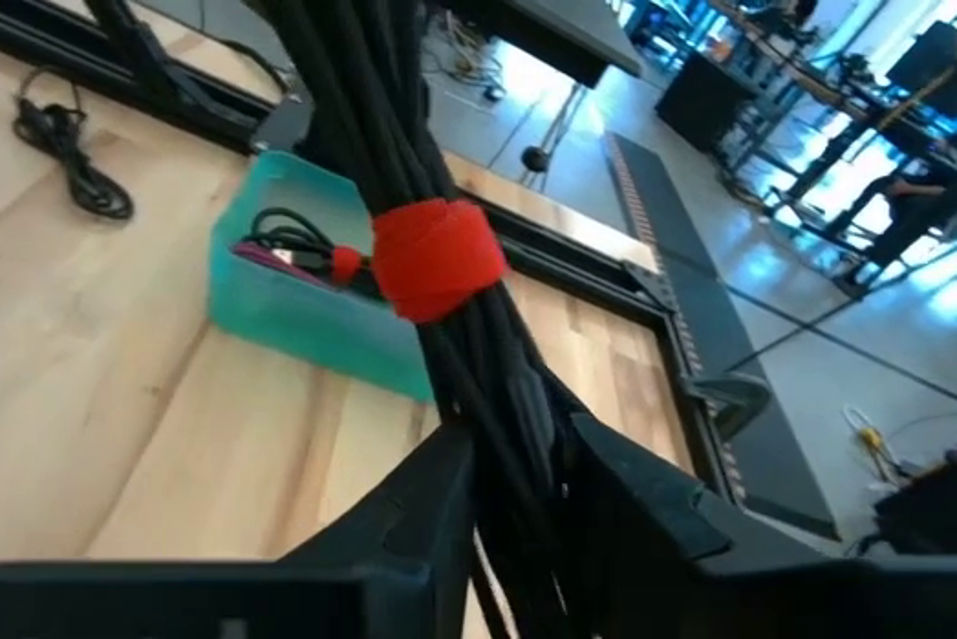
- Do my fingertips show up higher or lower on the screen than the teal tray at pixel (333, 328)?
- The fingertips are lower in the 2D image.
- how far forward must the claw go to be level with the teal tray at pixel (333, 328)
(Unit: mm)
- That'd be 246 millimetres.
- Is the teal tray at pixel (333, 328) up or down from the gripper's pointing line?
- The gripper should go down.
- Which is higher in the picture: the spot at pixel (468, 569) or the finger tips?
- The finger tips are higher in the picture.
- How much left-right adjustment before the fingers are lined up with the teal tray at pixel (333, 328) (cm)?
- 9.6 centimetres left.
